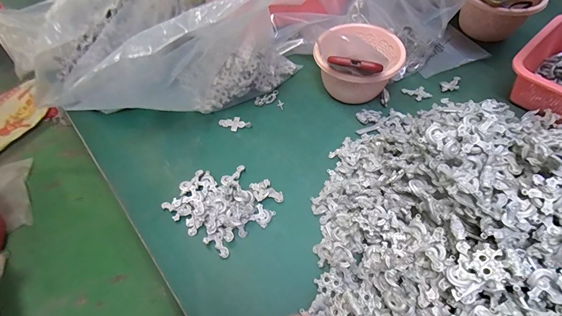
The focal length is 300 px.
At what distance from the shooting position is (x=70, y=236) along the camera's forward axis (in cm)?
120.6

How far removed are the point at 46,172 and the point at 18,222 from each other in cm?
23.0

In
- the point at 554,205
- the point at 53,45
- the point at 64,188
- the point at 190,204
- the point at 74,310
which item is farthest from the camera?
the point at 64,188

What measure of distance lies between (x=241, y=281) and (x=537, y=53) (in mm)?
658

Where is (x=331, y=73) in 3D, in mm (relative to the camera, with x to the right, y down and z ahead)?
(82, -137, 485)

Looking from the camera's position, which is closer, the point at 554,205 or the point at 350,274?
the point at 554,205

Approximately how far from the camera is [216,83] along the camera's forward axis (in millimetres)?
550

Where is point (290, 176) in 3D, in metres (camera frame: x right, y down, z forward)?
(0.015, 0.029, 0.470)

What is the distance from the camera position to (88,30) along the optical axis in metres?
0.503

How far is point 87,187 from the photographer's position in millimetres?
1274

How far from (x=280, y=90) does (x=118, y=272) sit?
95.7cm

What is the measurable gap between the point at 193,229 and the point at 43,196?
1.282 meters

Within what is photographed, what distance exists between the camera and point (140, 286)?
1.044 metres

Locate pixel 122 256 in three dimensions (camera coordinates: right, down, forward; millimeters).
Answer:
(-589, 366, 1115)

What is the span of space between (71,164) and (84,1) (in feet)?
3.481

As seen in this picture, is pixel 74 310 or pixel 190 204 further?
pixel 74 310

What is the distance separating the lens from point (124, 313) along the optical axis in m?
1.017

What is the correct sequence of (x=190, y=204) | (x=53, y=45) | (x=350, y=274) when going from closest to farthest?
(x=350, y=274)
(x=190, y=204)
(x=53, y=45)

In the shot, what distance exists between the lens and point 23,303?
1072 mm

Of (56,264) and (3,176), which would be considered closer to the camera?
(56,264)

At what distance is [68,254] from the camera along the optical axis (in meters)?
1.170

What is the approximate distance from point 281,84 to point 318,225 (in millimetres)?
296

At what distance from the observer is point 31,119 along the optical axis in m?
1.505
